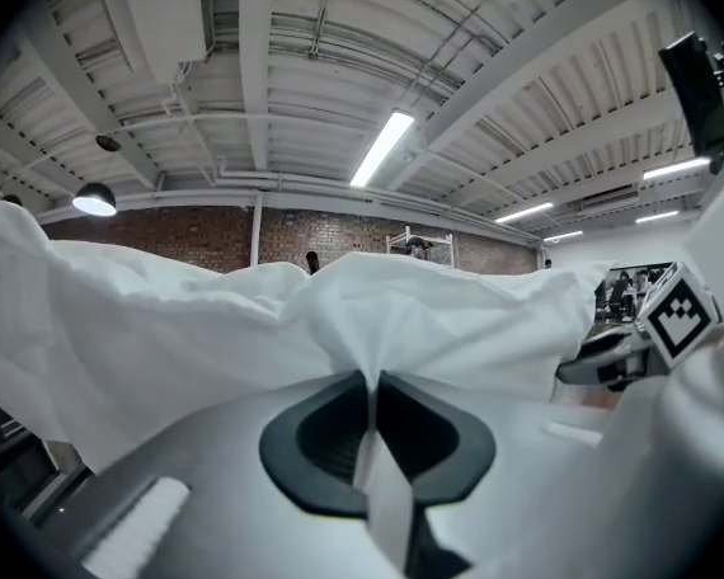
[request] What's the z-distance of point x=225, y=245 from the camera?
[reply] Approx. 2.40 metres.
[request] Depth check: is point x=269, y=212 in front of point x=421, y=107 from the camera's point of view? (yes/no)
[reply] No.
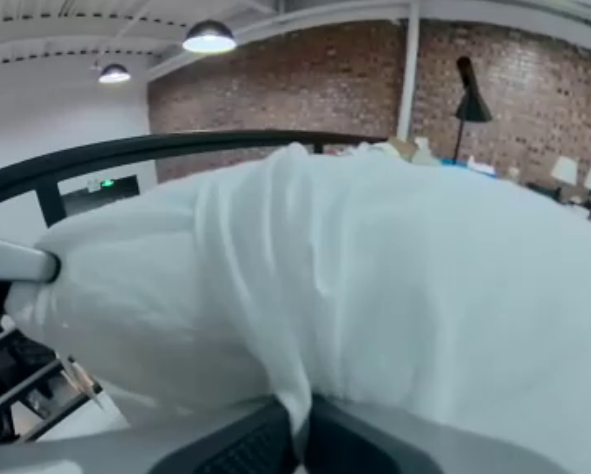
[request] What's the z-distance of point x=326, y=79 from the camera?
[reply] Approx. 2.92 metres.
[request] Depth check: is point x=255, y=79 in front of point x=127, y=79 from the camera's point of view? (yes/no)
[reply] Yes.
